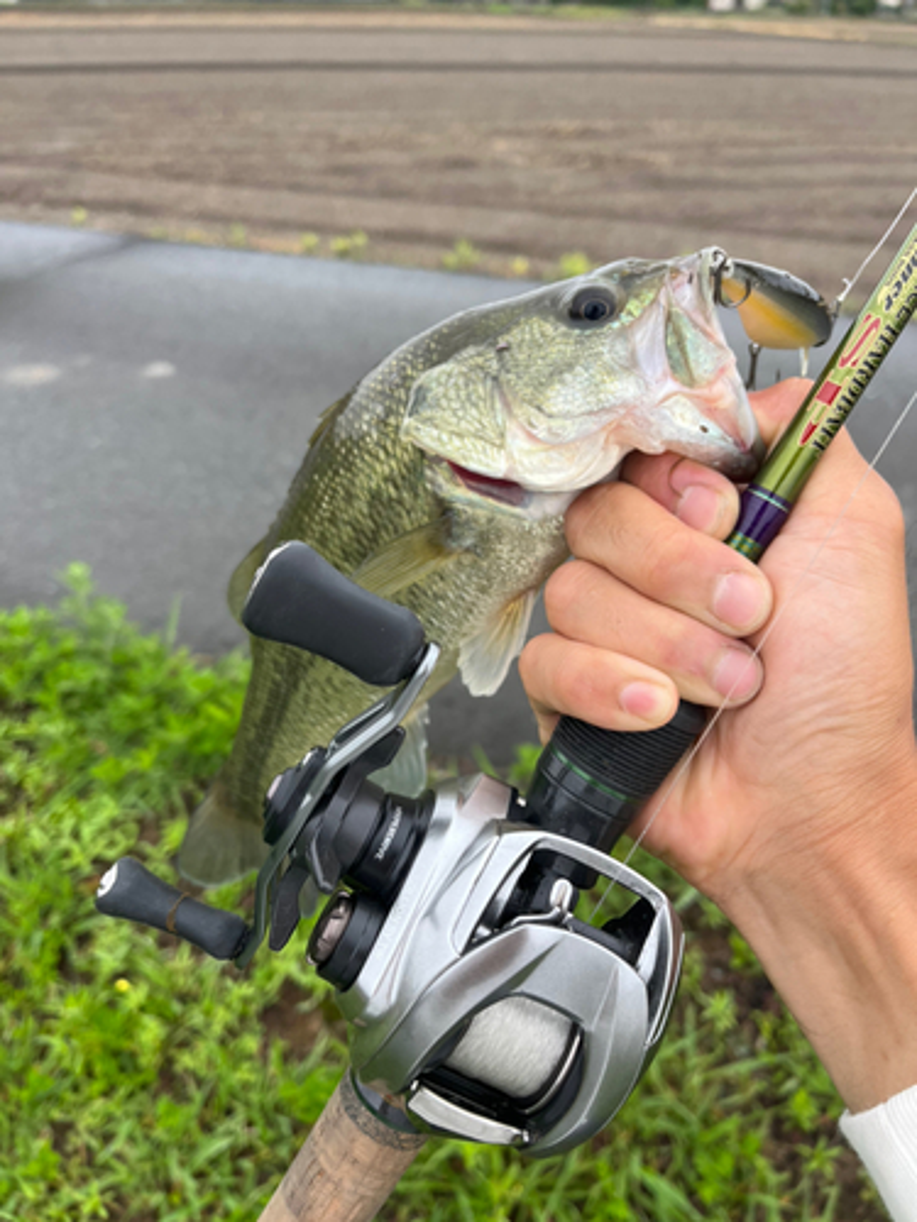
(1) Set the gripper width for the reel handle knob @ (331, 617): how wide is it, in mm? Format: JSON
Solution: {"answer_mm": 12}
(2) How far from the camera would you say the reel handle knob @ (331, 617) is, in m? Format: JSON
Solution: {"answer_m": 0.171}
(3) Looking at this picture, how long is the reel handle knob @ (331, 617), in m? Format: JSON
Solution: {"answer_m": 0.029}
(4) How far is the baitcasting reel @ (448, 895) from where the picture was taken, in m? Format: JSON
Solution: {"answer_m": 0.182}
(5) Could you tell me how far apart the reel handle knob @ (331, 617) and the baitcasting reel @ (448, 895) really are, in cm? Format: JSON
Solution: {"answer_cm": 5.2}
